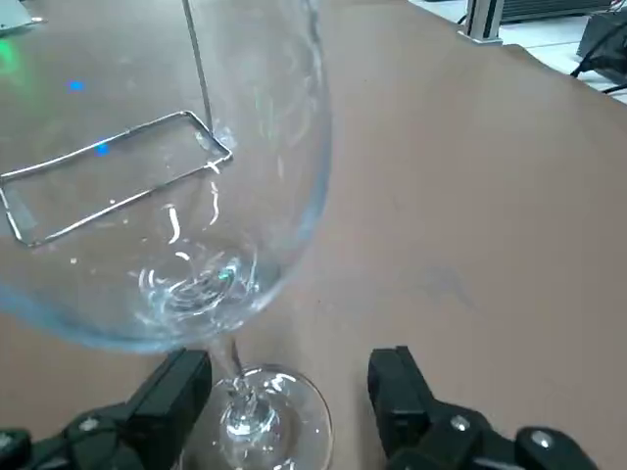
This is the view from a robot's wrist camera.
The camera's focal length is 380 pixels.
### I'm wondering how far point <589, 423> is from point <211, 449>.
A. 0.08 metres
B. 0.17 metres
B

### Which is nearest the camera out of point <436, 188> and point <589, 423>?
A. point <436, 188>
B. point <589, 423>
B

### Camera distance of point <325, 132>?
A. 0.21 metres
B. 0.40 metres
B

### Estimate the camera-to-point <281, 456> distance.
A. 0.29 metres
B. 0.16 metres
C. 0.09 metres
B

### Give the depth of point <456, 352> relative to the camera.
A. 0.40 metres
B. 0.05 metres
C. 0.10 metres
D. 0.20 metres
D

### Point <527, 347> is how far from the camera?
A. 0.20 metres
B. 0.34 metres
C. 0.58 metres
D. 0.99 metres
A

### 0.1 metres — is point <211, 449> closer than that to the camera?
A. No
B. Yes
A

